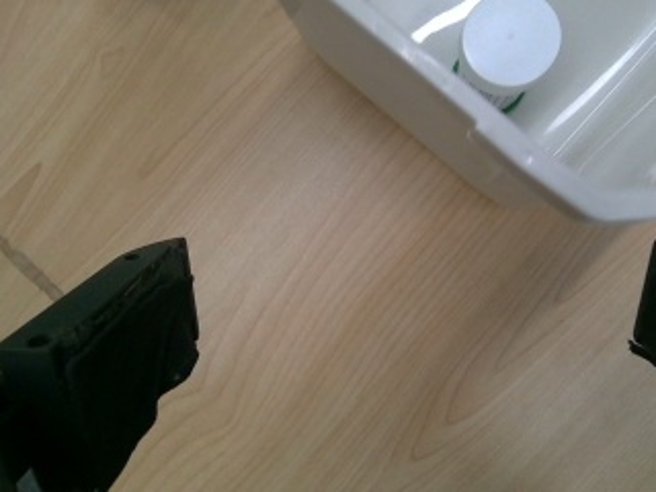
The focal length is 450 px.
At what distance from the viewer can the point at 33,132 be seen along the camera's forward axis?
279mm

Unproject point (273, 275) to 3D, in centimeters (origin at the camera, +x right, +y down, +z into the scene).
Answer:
(-3.0, 1.7, 25.5)

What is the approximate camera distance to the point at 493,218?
23.3cm

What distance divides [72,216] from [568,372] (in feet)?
0.971

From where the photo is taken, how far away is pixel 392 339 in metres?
0.244

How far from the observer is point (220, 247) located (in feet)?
0.854

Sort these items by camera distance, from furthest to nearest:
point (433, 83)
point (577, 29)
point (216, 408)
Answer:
point (216, 408), point (577, 29), point (433, 83)

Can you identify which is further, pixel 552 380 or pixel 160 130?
pixel 160 130

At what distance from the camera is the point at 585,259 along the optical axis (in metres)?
0.225

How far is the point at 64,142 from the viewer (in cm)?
27.6

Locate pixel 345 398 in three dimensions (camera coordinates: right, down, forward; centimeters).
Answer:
(1.0, 8.6, 24.9)

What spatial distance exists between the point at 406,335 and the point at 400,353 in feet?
0.036

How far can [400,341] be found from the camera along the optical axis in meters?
0.243

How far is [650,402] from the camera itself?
8.68 inches

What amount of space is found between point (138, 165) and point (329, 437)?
19.1 cm

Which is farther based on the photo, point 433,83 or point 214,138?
point 214,138

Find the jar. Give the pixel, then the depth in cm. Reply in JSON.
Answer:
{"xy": [507, 48], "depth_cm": 17.5}

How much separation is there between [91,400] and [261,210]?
19.7 cm
